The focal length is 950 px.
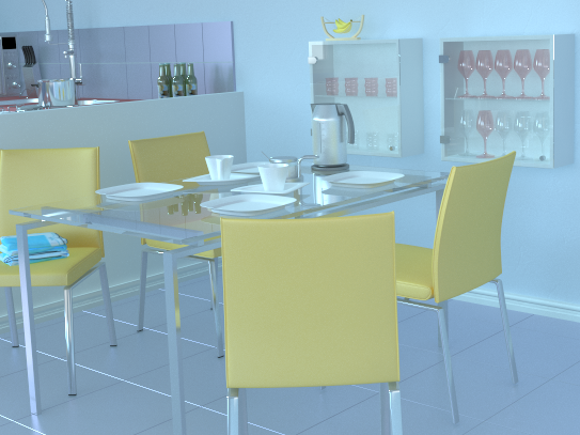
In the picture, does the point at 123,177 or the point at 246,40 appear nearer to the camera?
the point at 123,177

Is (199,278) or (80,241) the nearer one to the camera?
(80,241)

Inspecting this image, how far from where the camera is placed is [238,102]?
432 centimetres

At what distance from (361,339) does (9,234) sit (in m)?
1.68

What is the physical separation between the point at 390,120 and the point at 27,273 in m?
1.55

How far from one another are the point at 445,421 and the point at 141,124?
6.35 ft

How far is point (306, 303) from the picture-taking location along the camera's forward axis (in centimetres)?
192

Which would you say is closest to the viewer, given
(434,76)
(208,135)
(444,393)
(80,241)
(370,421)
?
(370,421)

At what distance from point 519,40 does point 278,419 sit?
152 centimetres

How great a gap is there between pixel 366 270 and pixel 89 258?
4.57ft

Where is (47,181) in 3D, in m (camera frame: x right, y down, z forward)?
(-0.82, -0.12, 3.21)

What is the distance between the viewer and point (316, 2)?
13.0 ft

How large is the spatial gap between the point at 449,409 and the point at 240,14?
2.27 meters

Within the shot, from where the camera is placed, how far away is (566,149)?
10.7ft

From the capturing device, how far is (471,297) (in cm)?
367

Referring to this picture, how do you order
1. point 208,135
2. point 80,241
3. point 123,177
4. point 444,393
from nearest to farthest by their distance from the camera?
point 444,393 < point 80,241 < point 123,177 < point 208,135

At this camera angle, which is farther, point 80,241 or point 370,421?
point 80,241

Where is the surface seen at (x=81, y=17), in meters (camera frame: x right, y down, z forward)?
(-1.12, -1.07, 5.07)

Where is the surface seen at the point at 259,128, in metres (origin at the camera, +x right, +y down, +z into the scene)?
(-0.14, -0.41, 4.31)

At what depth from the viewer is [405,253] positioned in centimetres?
289

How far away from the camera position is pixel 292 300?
192 cm

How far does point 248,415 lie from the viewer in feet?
8.82

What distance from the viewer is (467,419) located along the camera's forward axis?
2594mm
